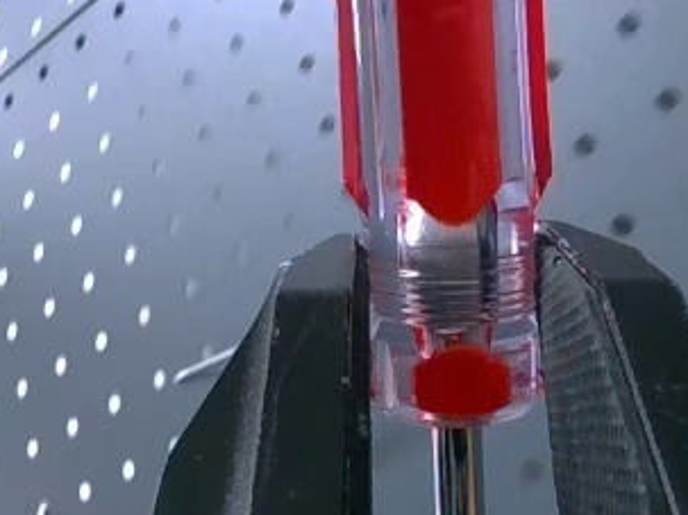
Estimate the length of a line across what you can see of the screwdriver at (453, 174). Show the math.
Actual span ≈ 2.4 cm
Endpoints: (345, 180), (547, 170)
Span in pixels = √((547 − 345)² + (180 − 170)²) = 202 px
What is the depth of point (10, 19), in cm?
42.1
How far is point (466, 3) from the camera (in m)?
0.095
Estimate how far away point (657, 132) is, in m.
0.243
